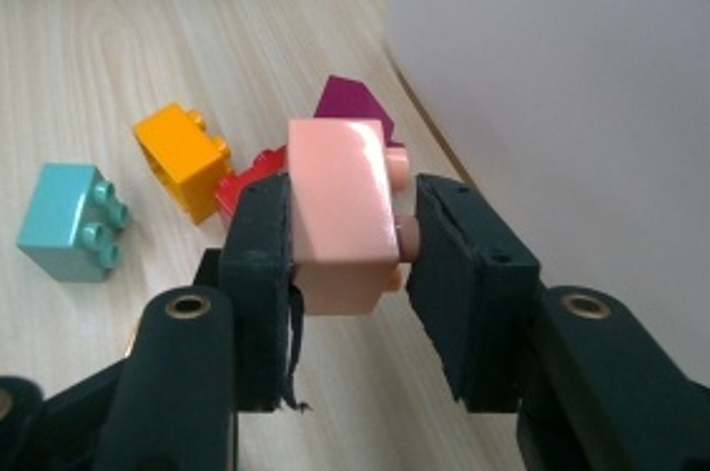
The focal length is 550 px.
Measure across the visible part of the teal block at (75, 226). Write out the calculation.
Physical size ≈ 4.2 cm
Edges: (57, 279), (96, 168)
Size in pixels = √((96 − 57)² + (279 − 168)²) = 118 px
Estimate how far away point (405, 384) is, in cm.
17.7
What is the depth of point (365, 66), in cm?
24.9
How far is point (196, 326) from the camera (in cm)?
6.5
